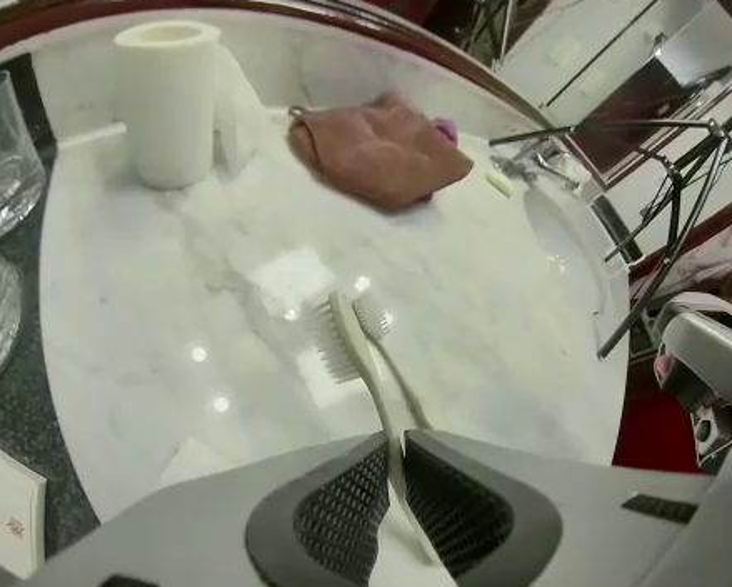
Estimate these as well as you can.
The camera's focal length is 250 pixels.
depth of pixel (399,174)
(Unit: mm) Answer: Around 226 millimeters
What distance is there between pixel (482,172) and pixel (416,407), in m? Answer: Around 0.428 meters
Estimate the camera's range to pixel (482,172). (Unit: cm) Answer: Around 40.6 centimeters
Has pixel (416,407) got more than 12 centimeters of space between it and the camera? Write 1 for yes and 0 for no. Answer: 1
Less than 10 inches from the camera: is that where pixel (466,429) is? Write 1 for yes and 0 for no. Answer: 1
